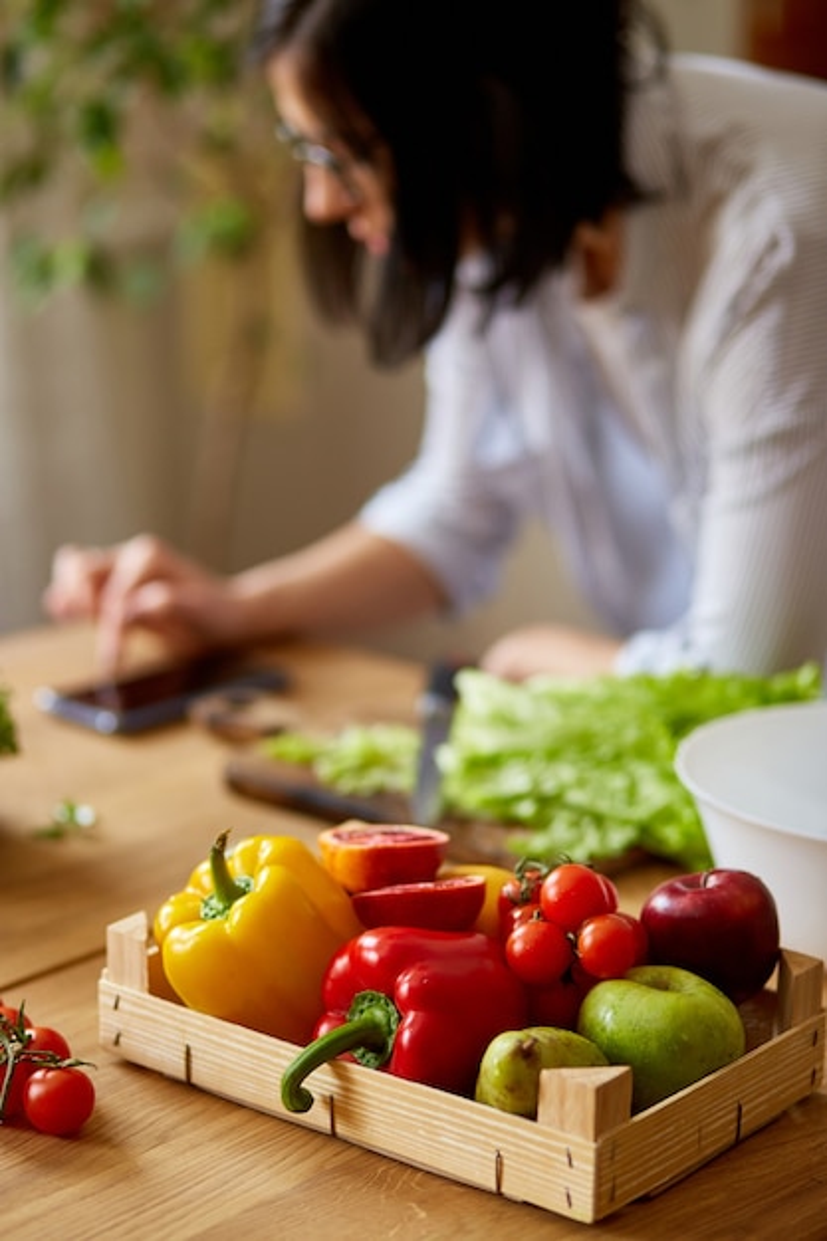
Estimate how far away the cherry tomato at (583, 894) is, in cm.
128.5
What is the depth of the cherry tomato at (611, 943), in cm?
125.8
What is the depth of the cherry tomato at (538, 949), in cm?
126.4
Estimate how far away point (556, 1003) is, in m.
1.269
